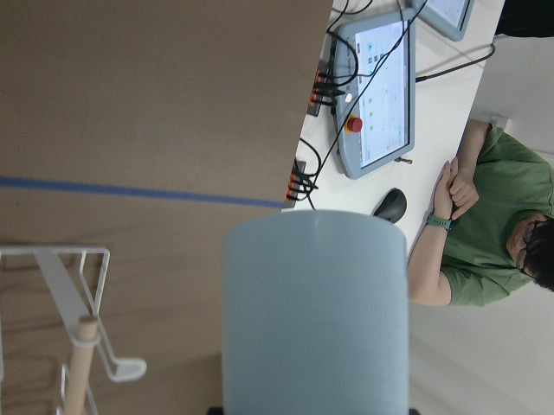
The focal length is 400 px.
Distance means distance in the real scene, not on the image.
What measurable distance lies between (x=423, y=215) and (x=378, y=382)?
1.06 m

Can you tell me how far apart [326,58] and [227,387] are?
64.2 cm

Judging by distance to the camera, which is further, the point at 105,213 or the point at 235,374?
the point at 105,213

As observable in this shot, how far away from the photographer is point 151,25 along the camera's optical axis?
1.356ft

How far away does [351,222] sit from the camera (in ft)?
0.41

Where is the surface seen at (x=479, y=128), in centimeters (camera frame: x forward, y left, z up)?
(121.0, -61.1, 23.6)

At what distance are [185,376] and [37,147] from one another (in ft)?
1.27

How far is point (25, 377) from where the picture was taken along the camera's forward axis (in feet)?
1.45

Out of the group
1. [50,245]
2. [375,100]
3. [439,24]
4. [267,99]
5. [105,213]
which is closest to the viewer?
[50,245]

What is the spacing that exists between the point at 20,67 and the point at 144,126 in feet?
0.41

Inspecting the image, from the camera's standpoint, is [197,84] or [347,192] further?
[347,192]

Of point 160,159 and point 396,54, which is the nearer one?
point 160,159

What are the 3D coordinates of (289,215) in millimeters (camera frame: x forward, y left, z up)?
(125, -4, -3)

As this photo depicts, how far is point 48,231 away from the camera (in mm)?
412

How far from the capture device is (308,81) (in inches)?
22.25

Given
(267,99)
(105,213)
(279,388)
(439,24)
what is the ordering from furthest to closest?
(439,24) → (267,99) → (105,213) → (279,388)

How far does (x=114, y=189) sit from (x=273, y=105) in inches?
9.15

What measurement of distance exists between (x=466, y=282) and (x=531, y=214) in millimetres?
254

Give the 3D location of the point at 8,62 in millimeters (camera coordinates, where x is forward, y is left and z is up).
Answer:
(348, 236, 126)

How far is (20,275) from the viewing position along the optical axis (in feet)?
1.33

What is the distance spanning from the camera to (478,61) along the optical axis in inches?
39.40

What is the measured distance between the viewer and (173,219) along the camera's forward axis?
19.64 inches

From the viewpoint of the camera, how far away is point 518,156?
1.16m
